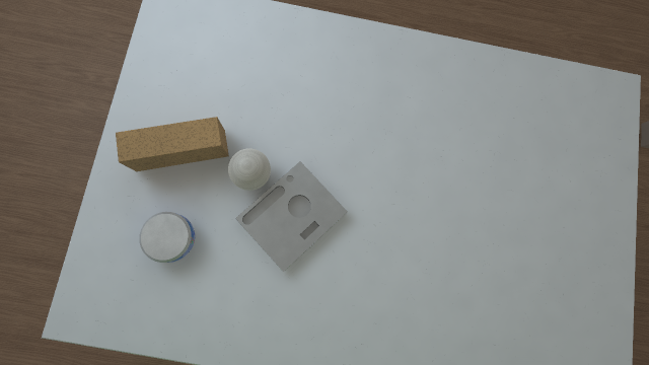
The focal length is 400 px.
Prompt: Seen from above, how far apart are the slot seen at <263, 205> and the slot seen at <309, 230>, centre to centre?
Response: about 3.6 inches

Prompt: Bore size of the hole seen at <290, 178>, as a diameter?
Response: about 0.5 inches

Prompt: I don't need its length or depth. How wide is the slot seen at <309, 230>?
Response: about 0.5 inches

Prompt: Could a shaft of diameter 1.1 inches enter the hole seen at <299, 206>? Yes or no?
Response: yes

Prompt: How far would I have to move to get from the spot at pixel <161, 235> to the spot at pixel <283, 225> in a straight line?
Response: about 8.0 inches

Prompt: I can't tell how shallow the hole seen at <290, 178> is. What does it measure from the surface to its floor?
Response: about 0.2 inches

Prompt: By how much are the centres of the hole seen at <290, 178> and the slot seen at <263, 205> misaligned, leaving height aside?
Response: about 2.6 inches

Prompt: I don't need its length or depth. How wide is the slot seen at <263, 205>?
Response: about 0.7 inches

